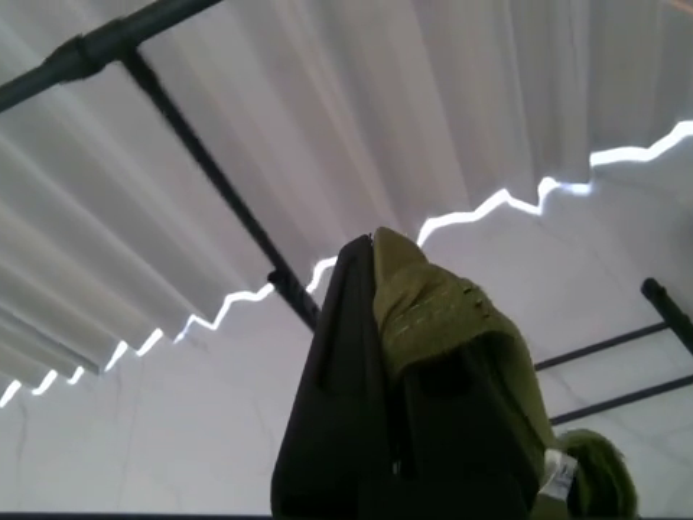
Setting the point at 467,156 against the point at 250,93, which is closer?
the point at 250,93

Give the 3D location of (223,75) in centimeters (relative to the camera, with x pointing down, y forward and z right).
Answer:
(-45.9, 115.3, -30.5)

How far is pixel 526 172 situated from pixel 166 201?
1105mm

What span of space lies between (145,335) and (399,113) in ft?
4.12

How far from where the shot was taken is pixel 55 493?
1536mm

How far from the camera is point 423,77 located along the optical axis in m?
1.23

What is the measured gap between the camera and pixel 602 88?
132.9 cm

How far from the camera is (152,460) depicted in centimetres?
148.0

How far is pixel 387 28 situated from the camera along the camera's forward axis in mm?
1126

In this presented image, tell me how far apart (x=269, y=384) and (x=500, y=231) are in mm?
900

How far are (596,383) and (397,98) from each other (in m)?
0.89

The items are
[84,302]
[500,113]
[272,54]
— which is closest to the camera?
[272,54]

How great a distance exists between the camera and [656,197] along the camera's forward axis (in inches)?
55.56

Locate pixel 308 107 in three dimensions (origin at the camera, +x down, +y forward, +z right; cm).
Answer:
(-40.9, 125.2, -10.1)

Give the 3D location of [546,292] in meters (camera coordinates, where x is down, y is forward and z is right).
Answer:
(0.094, 1.356, 0.578)

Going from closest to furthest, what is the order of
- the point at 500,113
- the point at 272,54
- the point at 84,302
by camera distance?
the point at 272,54 → the point at 500,113 → the point at 84,302

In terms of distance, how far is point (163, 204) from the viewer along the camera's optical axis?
1.40m

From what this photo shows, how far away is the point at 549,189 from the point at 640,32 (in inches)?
19.66

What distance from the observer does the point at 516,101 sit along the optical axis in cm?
129.0

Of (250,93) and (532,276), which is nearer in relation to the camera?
(250,93)

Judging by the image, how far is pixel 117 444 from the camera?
61.93 inches

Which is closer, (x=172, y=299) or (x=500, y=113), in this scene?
(x=500, y=113)

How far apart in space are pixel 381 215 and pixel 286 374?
23.84 inches
